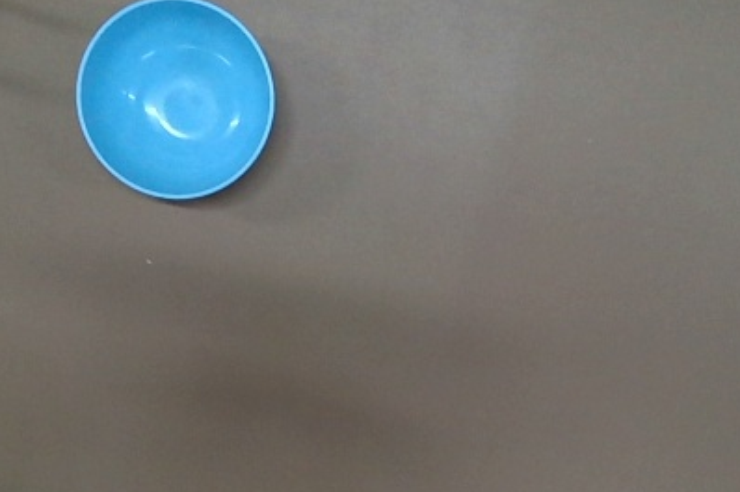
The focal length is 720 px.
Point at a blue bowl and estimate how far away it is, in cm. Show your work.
Location: (173, 86)
Endpoints: (104, 25), (246, 167)
Size in pixels = √((246 − 104)² + (167 − 25)²) = 201 px
Actual size ≈ 13.2 cm
Distance from the camera = focal length × actual size ÷ size in pixels = 720 × 13.2 ÷ 201 = 47.3 cm
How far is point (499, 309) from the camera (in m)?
0.555
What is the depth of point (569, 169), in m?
0.536
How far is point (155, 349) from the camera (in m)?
0.566
